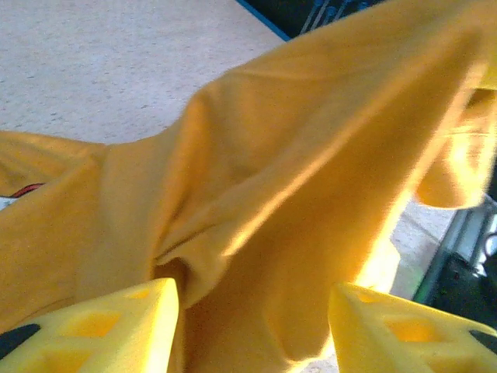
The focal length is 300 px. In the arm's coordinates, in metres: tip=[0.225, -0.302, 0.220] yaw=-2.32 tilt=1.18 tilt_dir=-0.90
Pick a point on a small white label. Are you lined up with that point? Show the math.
Small white label: pixel (5, 201)
Where the gripper would land if lowered vertically: below the image
Offset right in the image ≈ -0.146 m
Offset up in the image ≈ 0.098 m
Image right, in the arm's axes = (cos(yaw), sin(yaw)) = (cos(-2.32), sin(-2.32)) = (-0.681, -0.732)
Image up, in the arm's axes = (-sin(yaw), cos(yaw)) = (0.732, -0.681)
Move = offset right × image right + offset up × image up = -0.146 × (-0.681, -0.732) + 0.098 × (0.732, -0.681) = (0.171, 0.040) m
Target = tip + move = (0.225, -0.302) + (0.171, 0.040) = (0.396, -0.262) m
Length of the move = √(0.171² + 0.040²) = 0.176 m
Lined up (within 0.02 m)? 0.176 ≥ 0.02, so no
